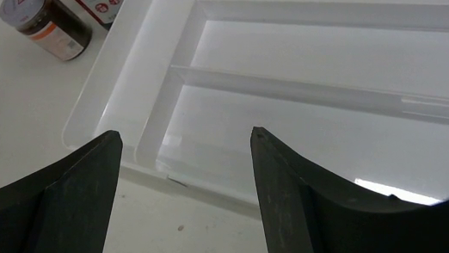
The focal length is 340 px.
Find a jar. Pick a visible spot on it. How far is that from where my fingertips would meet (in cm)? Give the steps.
Where the fingertips would meet: at (185, 136), depth ≈ 14.9 cm
Jar: at (32, 9), depth ≈ 37.7 cm
Ahead = object depth - fingertip depth = 37.7 - 14.9 = 22.8 cm
Right of the fingertips ≈ -18.0 cm
Down from the fingertips ≈ -11.2 cm
Straight-line distance = √(ahead² + right² + down²) = √(22.8² + (-18.0)² + (-11.2)²) = 31.1 cm
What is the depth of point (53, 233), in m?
0.080
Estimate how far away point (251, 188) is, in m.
0.281
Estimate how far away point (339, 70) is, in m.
0.295
